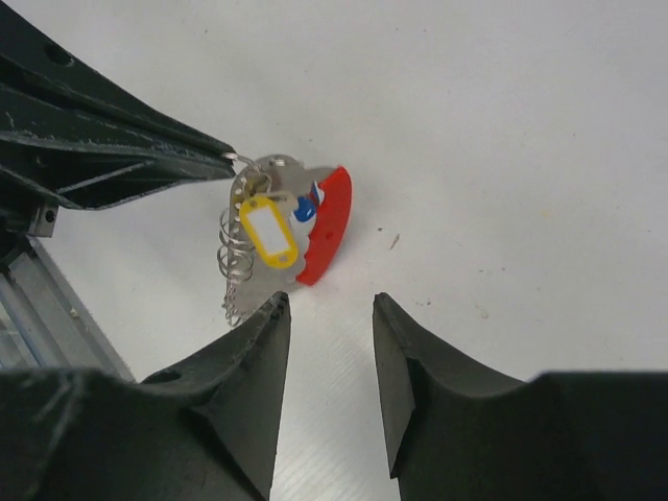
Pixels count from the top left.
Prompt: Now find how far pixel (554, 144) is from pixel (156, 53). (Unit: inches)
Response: 16.5 in

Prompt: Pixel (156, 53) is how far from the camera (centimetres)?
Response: 44.7 cm

